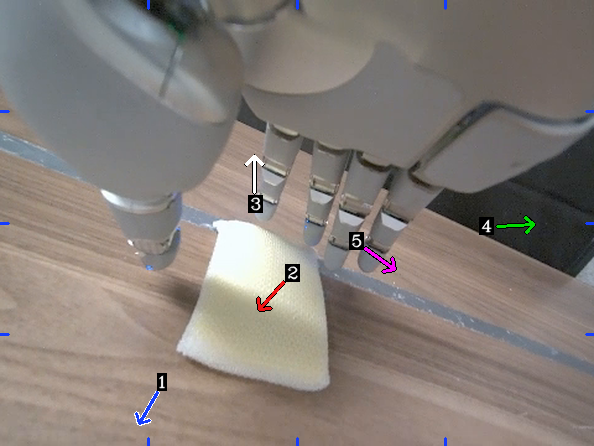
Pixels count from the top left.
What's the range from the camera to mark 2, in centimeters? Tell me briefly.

Around 14.7 centimeters.

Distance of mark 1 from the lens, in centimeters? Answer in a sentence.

It's roughly 10.8 centimeters from the lens.

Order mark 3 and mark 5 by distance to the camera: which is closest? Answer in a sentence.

It's mark 5.

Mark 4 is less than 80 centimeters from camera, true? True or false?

True.

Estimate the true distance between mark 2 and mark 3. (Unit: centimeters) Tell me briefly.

Close to 23.8 centimeters.

